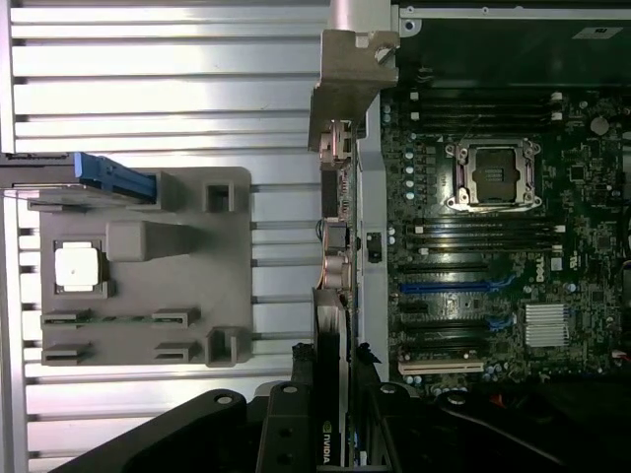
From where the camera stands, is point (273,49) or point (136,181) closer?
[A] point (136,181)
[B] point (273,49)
[A]
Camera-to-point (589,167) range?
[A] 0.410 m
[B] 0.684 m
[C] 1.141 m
[A]
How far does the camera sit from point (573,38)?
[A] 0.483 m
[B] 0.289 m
[B]
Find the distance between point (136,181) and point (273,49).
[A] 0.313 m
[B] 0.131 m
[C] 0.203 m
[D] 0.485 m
[C]
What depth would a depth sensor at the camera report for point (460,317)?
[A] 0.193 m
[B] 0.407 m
[B]
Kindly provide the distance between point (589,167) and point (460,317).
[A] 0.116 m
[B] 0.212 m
[B]
